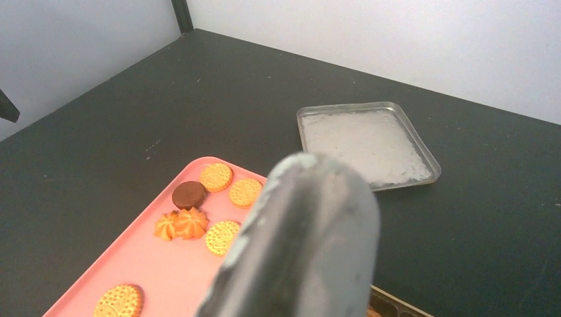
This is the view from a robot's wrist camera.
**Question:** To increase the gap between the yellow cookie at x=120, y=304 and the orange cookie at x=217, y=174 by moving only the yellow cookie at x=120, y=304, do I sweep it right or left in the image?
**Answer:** left

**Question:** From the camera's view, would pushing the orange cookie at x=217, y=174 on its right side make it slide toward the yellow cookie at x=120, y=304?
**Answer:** yes

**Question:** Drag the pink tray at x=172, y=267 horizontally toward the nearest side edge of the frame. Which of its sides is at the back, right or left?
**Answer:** right

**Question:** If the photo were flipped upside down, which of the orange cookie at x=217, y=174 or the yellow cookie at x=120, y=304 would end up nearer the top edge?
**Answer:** the yellow cookie

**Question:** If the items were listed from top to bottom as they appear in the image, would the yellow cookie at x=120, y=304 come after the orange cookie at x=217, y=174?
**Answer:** yes

